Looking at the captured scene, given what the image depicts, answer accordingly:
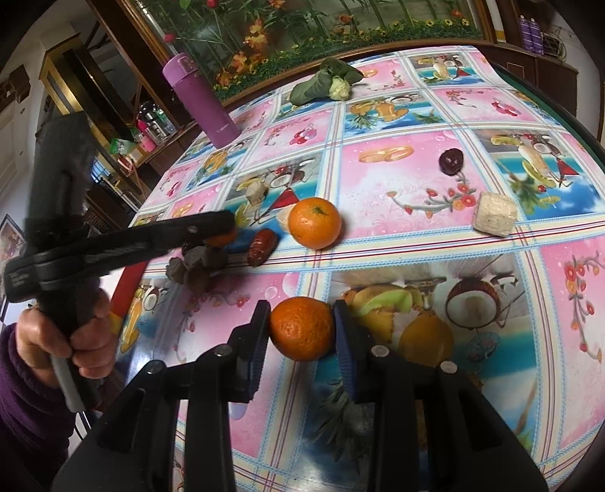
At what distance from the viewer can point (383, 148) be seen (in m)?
0.203

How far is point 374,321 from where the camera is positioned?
0.118 meters

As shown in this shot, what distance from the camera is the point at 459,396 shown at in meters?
0.050

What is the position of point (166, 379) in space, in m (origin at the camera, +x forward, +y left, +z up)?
(0.062, 0.046, -0.045)

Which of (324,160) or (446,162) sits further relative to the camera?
(324,160)

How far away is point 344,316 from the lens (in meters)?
0.101

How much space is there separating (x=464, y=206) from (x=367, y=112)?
0.695ft

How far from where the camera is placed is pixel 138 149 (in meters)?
1.503

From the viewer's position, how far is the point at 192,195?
1.095 ft

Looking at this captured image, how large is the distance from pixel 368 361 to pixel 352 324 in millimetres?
23

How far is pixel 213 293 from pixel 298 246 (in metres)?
0.082

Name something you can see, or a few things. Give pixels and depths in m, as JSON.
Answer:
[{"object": "reddish-brown date-like fruit", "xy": [262, 247], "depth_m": 0.174}, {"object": "glossy pink-and-blue fruit-print tablecloth", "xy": [397, 182], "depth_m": 0.170}, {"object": "dark round fruit", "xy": [450, 161], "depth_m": 0.142}]

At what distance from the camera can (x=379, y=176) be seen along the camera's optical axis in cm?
18.2

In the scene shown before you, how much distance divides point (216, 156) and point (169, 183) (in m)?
0.135

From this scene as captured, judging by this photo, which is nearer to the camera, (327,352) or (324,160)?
(327,352)

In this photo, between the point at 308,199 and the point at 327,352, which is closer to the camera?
the point at 327,352

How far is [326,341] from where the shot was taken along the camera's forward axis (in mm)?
104

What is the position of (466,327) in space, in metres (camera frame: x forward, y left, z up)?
(0.091, -0.085, -0.040)
